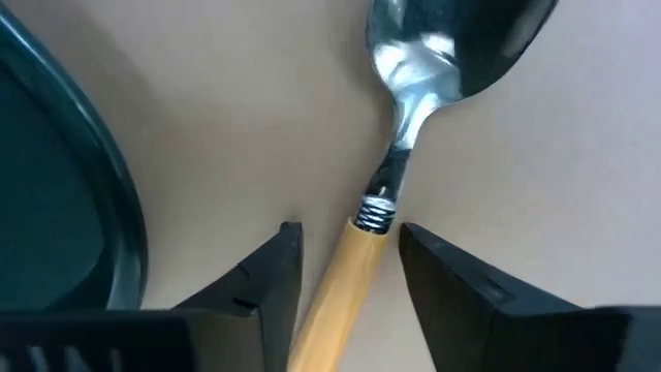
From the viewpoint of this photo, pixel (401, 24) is 8 centimeters away.
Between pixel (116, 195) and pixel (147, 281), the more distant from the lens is pixel (147, 281).
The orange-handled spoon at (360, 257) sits 10 centimeters from the camera.
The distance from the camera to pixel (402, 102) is 9 centimeters.
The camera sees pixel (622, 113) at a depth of 9 centimeters.
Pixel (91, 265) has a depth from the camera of 10 centimeters.
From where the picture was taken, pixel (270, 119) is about 10 centimeters away.
